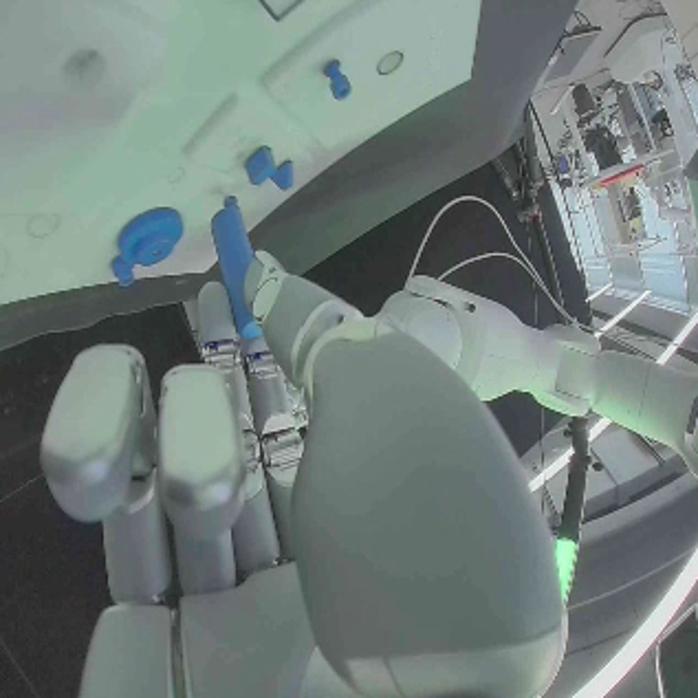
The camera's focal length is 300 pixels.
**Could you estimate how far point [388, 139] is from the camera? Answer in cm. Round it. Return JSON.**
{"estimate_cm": 33}

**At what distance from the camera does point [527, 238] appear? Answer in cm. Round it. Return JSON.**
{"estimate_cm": 65}

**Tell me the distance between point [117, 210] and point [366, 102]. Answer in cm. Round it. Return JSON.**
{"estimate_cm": 22}

